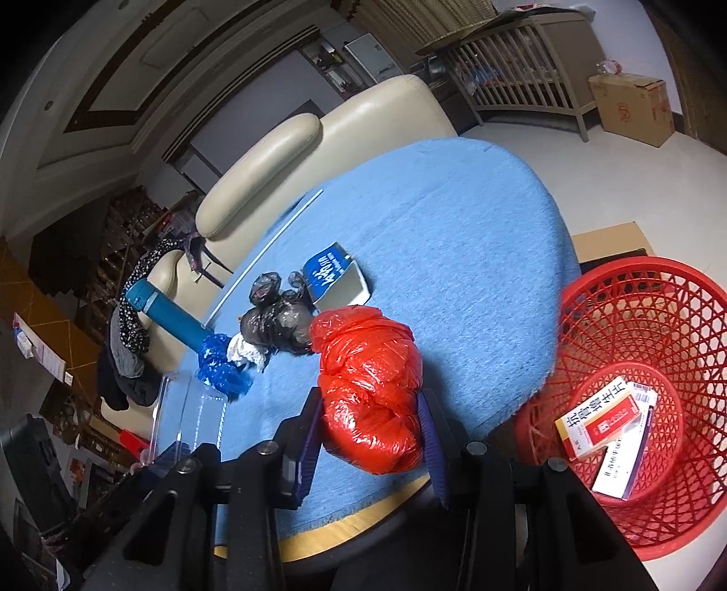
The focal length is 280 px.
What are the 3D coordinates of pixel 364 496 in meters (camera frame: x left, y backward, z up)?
(0.002, -0.152, -0.111)

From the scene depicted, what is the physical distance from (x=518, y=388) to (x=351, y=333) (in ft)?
0.33

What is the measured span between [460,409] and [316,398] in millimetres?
92

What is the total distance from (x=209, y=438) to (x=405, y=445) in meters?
0.16

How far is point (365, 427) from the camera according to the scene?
0.10 meters

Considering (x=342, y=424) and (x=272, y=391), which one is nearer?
(x=342, y=424)

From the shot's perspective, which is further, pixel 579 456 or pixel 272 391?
pixel 272 391

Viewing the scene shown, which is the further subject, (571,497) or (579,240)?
(579,240)

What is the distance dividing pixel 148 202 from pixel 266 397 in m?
5.32

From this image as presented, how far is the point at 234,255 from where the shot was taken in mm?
861

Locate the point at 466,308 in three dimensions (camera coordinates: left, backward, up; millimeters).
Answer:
(-72, -195, 8)

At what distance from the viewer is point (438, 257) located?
24.9 cm

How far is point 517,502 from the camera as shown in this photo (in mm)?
60

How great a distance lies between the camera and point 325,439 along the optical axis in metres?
0.10

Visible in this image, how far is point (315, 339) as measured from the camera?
12.9 centimetres

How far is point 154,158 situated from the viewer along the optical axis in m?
3.11

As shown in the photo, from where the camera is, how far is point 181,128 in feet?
9.79

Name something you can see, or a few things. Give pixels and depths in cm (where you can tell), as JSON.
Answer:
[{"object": "basket", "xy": [681, 296]}, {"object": "red bag", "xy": [370, 391], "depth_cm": 10.4}]
